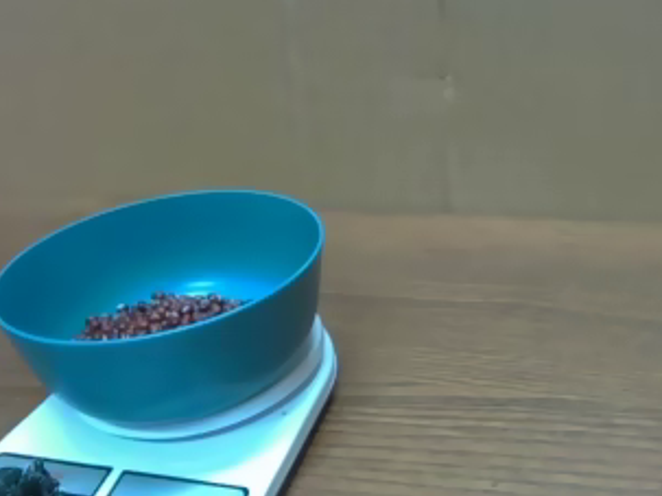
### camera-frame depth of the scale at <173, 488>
Maybe 32.7 cm.

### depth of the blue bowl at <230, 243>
Maybe 44.5 cm.

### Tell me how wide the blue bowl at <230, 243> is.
13.5 cm or so.

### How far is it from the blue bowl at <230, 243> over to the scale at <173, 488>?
I'd say 16.4 cm.

